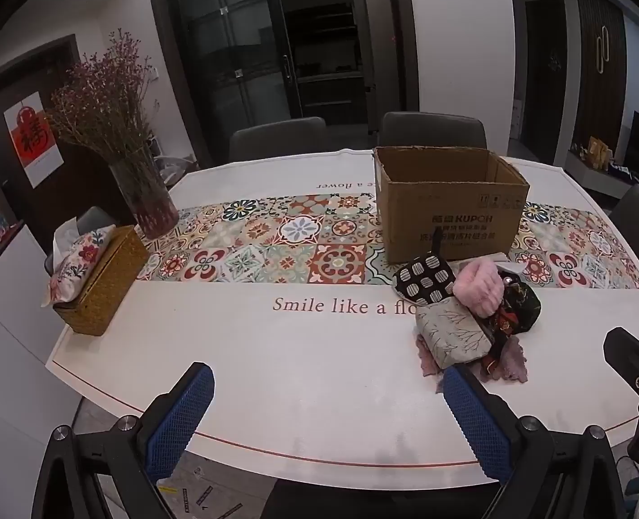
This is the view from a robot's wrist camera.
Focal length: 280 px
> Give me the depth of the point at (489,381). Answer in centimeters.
28.1cm
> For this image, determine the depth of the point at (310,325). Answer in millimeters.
394mm
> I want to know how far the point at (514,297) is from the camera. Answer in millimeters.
295mm
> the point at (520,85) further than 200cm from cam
yes
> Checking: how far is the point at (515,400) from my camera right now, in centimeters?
25.1cm
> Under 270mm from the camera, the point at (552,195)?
no
